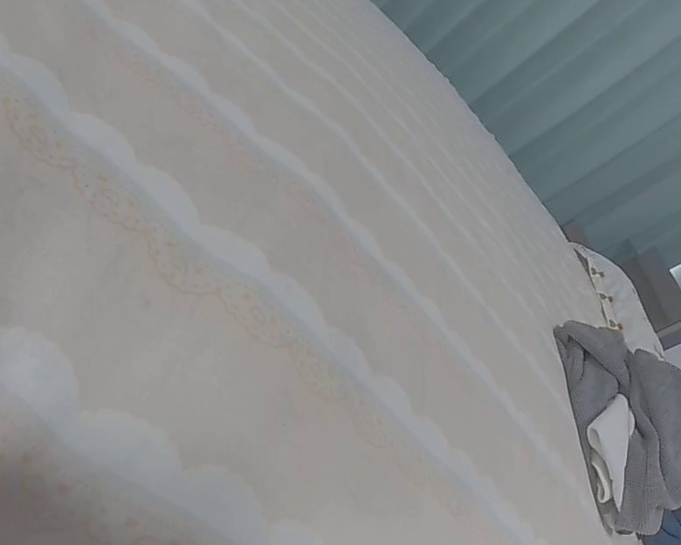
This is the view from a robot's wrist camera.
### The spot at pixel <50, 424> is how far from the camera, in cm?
About 7.3 centimetres

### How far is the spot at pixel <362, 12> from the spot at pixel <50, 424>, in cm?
About 83.4 centimetres

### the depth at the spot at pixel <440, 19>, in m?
About 1.296 metres

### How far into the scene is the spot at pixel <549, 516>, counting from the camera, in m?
About 0.271 metres

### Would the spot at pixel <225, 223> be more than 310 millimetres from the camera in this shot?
No

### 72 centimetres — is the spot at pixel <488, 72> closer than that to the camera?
No

